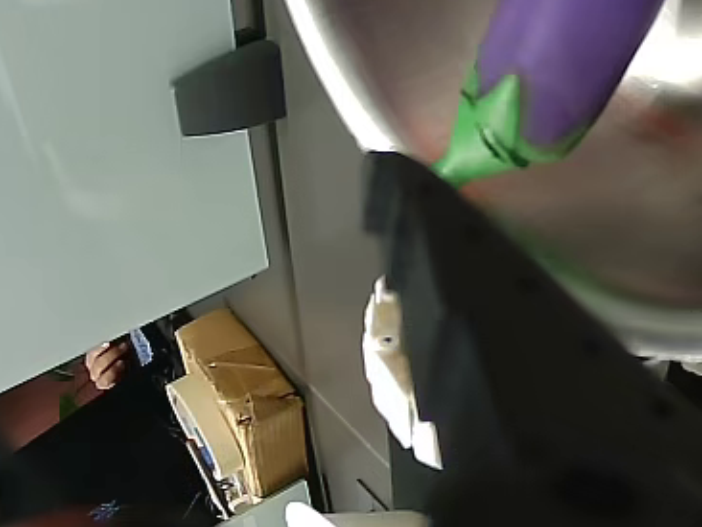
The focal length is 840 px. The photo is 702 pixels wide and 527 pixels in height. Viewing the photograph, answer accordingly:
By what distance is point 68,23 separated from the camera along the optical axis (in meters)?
0.44

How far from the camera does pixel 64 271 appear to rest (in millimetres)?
514

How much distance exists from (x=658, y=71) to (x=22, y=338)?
1.422 ft

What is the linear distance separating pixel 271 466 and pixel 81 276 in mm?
314

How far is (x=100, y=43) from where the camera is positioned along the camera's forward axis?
1.499 ft

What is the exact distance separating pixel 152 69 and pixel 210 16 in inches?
1.87

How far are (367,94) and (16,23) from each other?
0.916 ft

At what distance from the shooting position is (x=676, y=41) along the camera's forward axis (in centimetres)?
23.8

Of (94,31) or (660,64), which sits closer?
(660,64)

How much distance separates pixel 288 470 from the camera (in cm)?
77.6

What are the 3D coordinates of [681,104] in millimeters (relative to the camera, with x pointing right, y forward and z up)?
(104, 243, 50)

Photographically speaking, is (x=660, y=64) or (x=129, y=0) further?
(x=129, y=0)

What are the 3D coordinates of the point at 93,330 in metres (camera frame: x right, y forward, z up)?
(-0.177, 0.544, -0.047)

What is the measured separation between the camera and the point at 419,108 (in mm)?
248

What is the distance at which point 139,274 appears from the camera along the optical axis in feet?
1.79

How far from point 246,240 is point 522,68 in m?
0.39

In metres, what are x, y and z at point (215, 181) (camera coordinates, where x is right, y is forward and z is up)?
(-0.089, 0.541, 0.054)

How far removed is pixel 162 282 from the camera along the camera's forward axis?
0.56 m

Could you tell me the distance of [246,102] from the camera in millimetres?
490

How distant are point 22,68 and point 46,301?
0.16m
